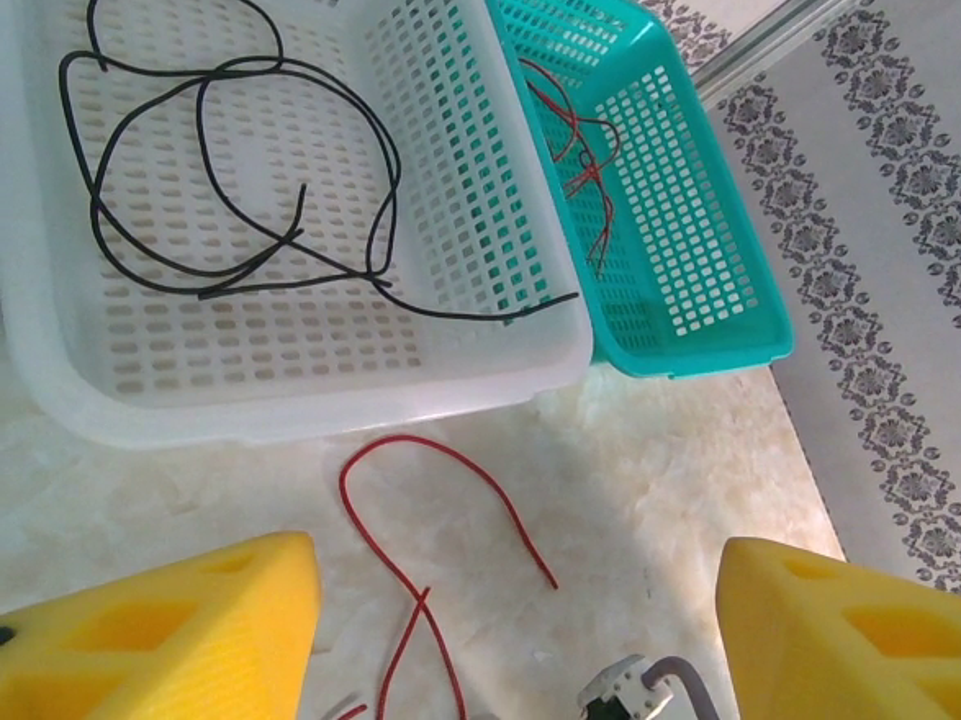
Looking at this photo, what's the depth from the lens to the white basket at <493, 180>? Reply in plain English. The depth is 39.8 cm.
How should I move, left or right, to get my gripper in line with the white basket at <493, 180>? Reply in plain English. Left for the white basket at <493, 180>.
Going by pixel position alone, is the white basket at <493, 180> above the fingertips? Yes.
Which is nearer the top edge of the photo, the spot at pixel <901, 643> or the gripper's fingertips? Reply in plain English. The gripper's fingertips are closer to the top edge than the spot at pixel <901, 643>.
